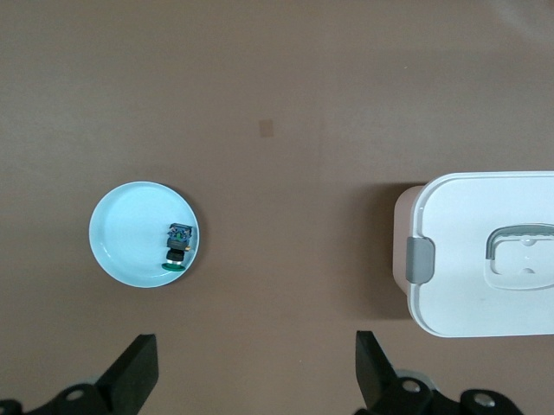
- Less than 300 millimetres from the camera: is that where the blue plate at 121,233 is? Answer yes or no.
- No
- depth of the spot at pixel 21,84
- Approximately 549 millimetres
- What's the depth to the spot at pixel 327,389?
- Approximately 638 millimetres
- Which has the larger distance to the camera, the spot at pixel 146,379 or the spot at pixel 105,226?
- The spot at pixel 105,226
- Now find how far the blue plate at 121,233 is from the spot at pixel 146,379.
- Approximately 497 millimetres
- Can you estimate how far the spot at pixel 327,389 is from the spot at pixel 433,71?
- Approximately 612 millimetres
